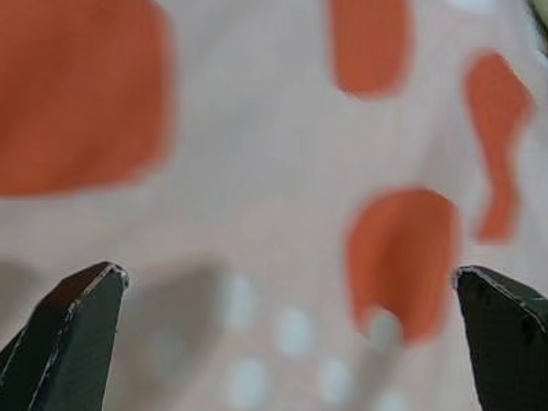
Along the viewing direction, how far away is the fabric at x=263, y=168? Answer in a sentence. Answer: The depth is 15.8 cm.
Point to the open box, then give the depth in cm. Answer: I'd need a view that shows the open box, and this one doesn't.
